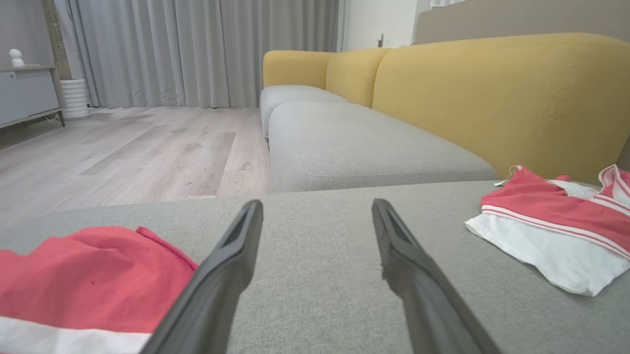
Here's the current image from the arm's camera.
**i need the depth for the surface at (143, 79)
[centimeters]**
I'd estimate 321.1 cm.

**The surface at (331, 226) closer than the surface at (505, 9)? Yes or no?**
Yes.

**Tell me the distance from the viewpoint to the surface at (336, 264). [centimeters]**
The surface at (336, 264) sits about 26.9 cm away.

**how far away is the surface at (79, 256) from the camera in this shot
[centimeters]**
Its depth is about 19.7 cm.

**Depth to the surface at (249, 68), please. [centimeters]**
Looks like 340.1 cm.

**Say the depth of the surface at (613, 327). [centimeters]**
Depth: 20.9 cm.

